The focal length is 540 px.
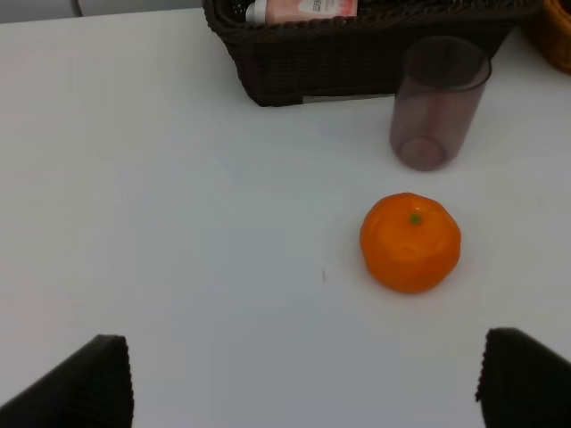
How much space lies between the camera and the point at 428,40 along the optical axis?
457 mm

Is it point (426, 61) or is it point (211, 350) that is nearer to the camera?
point (211, 350)

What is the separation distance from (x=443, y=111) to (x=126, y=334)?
301mm

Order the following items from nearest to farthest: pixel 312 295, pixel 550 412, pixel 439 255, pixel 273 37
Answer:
pixel 550 412 < pixel 439 255 < pixel 312 295 < pixel 273 37

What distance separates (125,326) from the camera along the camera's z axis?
0.413 meters

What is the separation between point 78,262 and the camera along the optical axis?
1.465 ft

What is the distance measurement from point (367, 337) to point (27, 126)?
38.4 cm

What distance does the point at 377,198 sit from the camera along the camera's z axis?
48.1 cm

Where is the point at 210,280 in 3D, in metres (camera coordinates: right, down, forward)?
(-0.059, 0.056, 0.435)

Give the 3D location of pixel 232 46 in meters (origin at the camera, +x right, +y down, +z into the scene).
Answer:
(-0.046, -0.147, 0.486)

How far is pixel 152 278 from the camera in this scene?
0.437 metres

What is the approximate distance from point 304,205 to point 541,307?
0.203 m

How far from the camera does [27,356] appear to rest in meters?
0.400

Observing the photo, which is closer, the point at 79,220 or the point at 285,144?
the point at 79,220

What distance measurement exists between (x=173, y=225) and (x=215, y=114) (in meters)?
0.136

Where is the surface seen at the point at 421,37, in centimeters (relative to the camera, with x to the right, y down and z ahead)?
(12.4, -15.7, 49.3)

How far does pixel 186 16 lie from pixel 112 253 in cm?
32.5

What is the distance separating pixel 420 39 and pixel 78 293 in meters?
0.369

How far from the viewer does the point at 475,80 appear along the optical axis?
43.1 centimetres

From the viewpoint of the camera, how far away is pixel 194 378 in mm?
389

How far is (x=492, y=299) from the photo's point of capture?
0.421 metres

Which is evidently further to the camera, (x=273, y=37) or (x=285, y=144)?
(x=285, y=144)

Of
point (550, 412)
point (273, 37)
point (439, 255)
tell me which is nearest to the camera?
point (550, 412)
